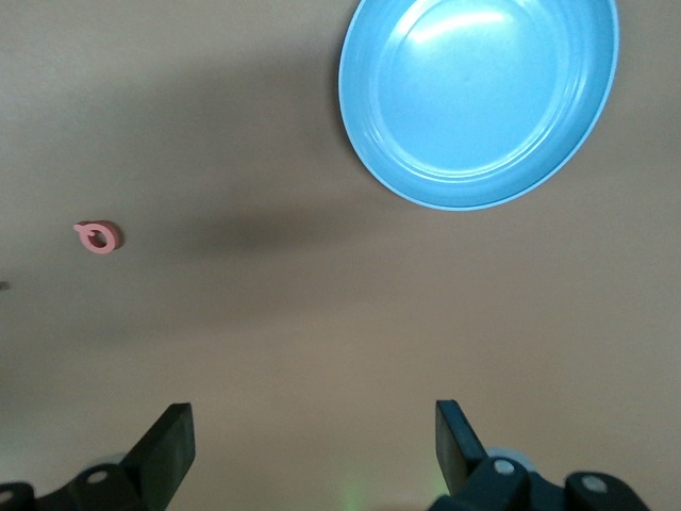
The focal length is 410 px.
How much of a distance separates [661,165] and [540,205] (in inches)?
3.99

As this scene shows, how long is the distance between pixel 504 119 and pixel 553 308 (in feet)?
0.67

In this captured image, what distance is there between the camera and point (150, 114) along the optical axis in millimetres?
334

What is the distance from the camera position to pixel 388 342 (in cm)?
44.4

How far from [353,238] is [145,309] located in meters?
0.23

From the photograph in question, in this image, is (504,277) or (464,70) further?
(504,277)

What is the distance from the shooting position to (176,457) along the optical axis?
5.21 inches

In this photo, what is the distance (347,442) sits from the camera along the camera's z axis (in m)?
0.53

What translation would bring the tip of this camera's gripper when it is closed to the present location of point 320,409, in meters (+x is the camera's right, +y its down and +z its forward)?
(-0.016, 0.124, 0.333)

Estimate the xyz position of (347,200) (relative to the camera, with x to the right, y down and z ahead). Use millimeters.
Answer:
(4, -50, 367)

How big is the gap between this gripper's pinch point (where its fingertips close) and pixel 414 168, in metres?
0.23

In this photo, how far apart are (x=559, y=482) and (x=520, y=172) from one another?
465 mm

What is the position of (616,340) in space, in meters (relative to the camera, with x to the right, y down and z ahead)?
(0.294, 0.089, 0.437)

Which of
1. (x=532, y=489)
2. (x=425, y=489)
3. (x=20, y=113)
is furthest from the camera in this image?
(x=425, y=489)

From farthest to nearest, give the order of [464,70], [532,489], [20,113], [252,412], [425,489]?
[425,489] > [252,412] > [20,113] > [464,70] > [532,489]

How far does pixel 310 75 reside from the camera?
318mm

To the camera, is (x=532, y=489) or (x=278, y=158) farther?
(x=278, y=158)

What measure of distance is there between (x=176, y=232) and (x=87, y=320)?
0.16 meters

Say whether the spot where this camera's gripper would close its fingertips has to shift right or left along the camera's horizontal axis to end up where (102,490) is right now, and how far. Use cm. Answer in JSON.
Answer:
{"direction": "left", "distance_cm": 4.7}

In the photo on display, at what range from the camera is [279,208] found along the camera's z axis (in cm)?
37.2

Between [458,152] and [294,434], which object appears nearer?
[458,152]

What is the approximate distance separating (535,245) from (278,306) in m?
0.26

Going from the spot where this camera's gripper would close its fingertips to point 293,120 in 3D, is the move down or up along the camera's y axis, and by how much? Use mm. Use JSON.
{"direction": "up", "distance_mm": 171}

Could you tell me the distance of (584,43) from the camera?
0.29 metres

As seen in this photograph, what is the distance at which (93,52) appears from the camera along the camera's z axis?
31.3 centimetres

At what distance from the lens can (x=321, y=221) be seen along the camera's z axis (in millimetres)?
378

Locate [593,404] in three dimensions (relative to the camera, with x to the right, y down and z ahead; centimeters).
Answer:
(29.8, 17.5, 48.6)
